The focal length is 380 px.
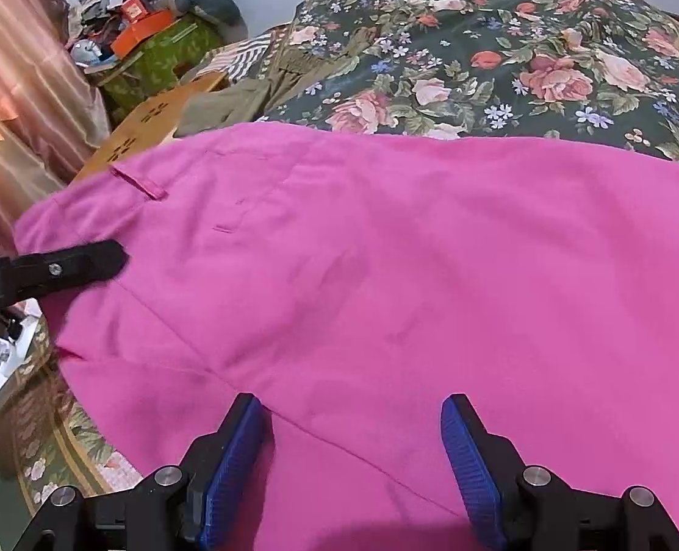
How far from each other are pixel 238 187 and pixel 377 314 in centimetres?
11.1

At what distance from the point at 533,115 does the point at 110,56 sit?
171.1cm

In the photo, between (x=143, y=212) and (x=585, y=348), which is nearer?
(x=585, y=348)

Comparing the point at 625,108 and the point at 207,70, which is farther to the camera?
the point at 207,70

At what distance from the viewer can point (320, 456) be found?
0.110 m

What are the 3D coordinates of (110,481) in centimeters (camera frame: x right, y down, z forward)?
(-8.1, 6.9, 9.8)

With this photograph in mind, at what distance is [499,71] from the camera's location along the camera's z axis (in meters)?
0.264

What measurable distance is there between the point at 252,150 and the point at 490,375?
18.6cm

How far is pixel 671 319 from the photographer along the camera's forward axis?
0.364ft

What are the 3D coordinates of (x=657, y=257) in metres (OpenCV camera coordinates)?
(0.142, -0.012, 0.125)

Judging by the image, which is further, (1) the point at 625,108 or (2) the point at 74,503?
(1) the point at 625,108

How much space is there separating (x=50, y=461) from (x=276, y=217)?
0.500ft

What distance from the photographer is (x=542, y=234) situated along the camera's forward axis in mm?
150

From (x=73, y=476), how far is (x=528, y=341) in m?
0.178

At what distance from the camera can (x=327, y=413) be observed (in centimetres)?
11.9

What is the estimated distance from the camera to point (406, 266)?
15.5 cm

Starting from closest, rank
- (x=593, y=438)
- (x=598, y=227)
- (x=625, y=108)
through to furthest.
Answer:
(x=593, y=438) → (x=598, y=227) → (x=625, y=108)

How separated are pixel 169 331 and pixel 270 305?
44 millimetres

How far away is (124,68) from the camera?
1.237 metres

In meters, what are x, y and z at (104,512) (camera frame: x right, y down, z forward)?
(-0.055, 0.052, 0.061)

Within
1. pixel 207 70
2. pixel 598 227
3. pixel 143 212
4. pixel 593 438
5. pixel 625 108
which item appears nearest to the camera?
pixel 593 438

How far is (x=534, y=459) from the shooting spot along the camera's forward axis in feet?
0.327

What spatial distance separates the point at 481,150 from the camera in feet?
0.636
